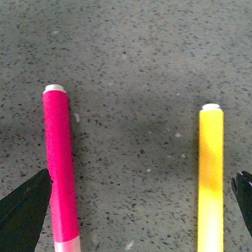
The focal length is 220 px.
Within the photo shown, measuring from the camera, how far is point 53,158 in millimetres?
138

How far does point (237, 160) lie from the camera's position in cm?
15.9

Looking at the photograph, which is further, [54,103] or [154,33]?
[154,33]

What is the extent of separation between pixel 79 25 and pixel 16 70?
0.06 meters

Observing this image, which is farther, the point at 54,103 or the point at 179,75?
the point at 179,75

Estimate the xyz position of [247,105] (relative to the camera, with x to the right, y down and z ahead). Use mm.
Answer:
(91, -15, 167)

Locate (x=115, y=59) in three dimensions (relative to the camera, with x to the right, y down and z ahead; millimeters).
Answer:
(-8, -49, 165)

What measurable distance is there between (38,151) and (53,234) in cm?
5.3

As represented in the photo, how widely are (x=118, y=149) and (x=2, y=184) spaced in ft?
0.26

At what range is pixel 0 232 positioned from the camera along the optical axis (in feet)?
0.21

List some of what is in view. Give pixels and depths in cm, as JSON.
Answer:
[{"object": "pink pen", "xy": [60, 164], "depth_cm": 13.8}]

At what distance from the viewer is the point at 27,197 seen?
0.254 ft

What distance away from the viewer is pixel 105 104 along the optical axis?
15.8 cm

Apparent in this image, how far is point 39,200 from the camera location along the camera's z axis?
86 mm

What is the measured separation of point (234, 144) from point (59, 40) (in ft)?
0.49

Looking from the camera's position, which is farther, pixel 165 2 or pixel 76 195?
pixel 165 2

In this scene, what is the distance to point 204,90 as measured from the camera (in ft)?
0.55

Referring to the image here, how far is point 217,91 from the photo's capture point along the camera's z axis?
167 mm
